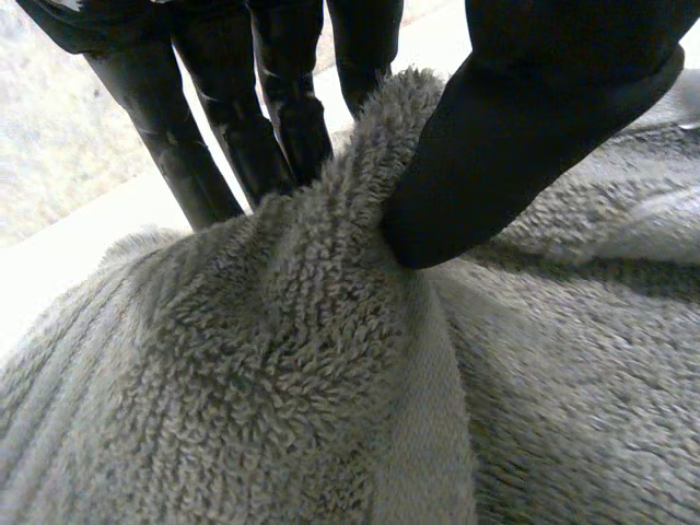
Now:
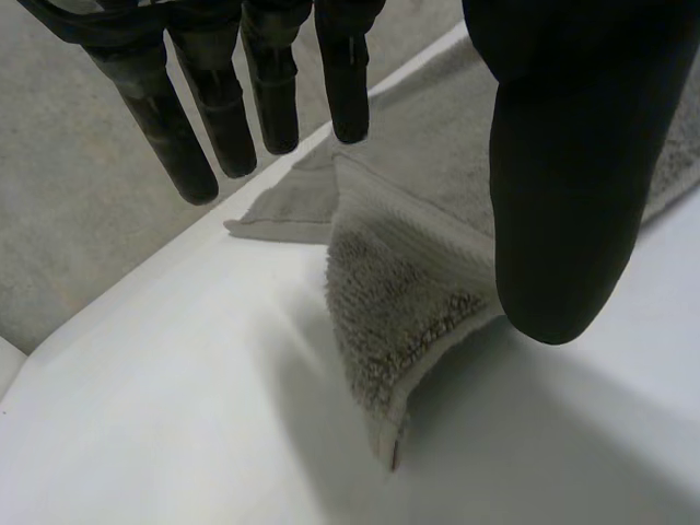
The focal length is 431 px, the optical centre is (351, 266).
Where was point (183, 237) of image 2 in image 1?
[81, 216]
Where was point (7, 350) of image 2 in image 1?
out of view
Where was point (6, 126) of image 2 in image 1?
out of view
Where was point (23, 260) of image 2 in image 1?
out of view
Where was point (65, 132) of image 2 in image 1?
out of view
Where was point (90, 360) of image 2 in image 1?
out of view
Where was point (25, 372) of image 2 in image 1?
out of view
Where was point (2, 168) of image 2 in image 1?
out of view
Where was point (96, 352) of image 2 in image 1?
out of view
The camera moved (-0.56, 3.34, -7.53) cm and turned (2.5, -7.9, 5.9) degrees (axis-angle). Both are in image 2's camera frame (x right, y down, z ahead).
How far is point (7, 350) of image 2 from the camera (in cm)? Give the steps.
In image 1: out of view, so can't triangulate
Depth ≈ 55.2 cm
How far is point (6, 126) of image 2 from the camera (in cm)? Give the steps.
In image 1: out of view, so can't triangulate
Depth ≈ 52.1 cm
